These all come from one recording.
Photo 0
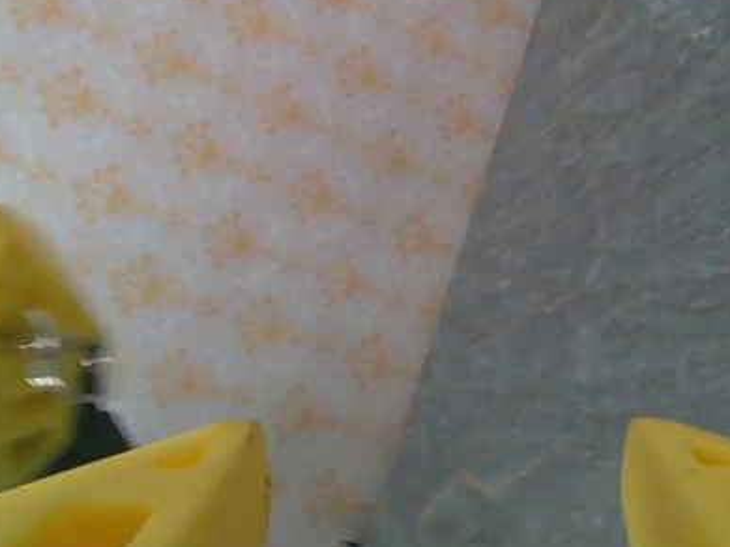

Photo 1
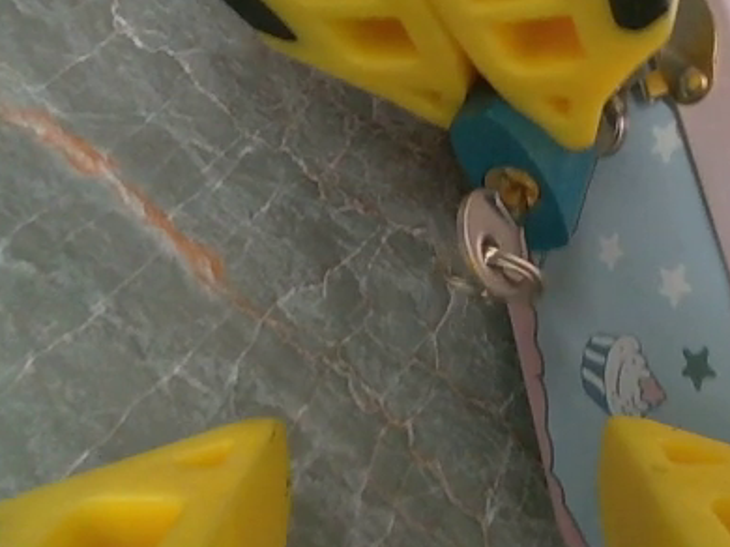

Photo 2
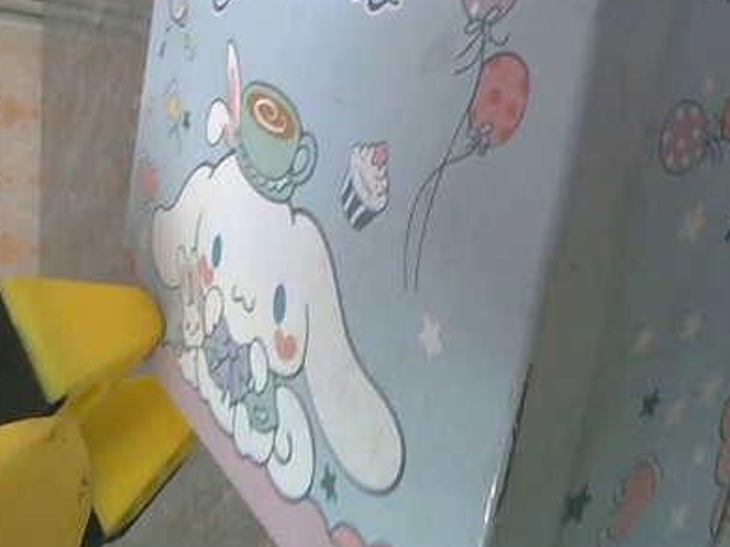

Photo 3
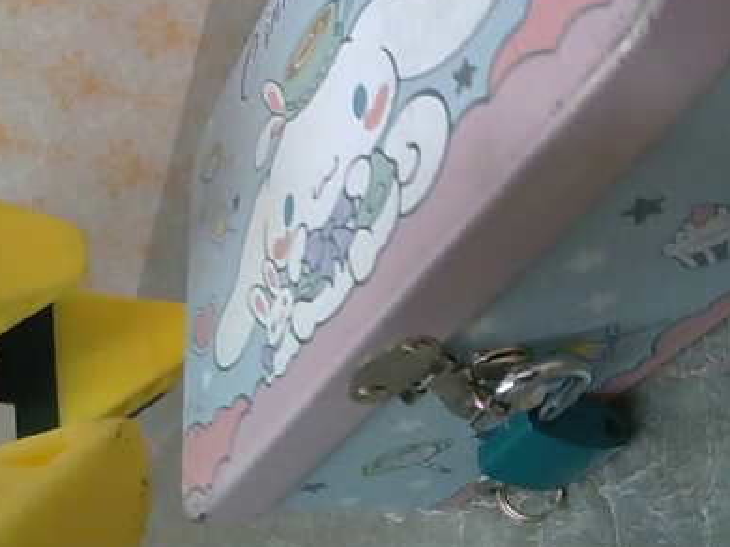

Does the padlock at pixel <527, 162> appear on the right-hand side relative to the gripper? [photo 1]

yes

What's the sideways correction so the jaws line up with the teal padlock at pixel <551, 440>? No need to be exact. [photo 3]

right: 2 cm

